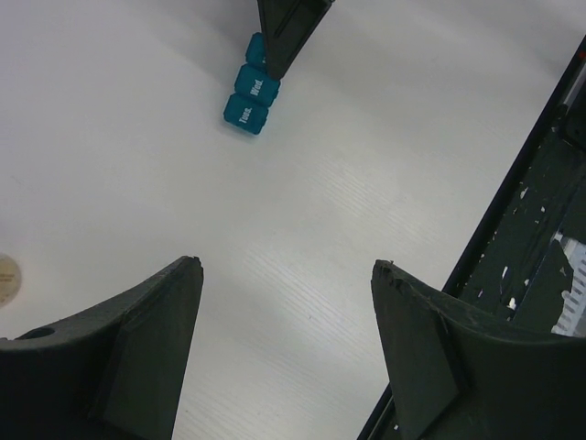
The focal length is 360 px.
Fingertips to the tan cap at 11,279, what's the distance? 29 centimeters
